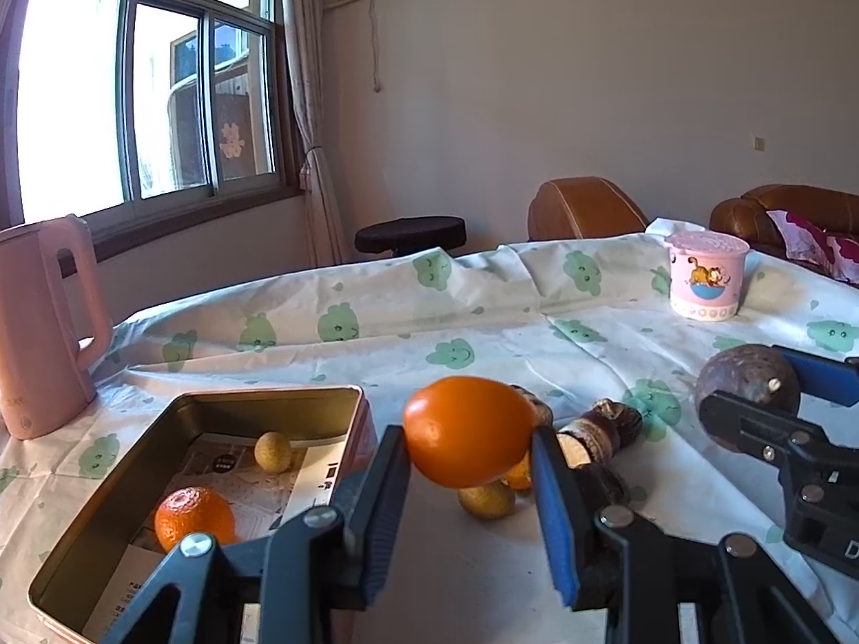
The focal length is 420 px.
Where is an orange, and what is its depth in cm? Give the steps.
Location: (467, 430)
Opposite edges: (404, 432), (531, 432)
Span in the image = 531 - 404 = 127 px
Actual span ≈ 3.4 cm
Distance from the camera = focal length · actual span / span in the image = 420 · 3.4 / 127 = 11.2 cm
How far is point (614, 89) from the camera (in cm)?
210.7
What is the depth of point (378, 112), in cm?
228.4
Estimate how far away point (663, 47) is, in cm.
195.1
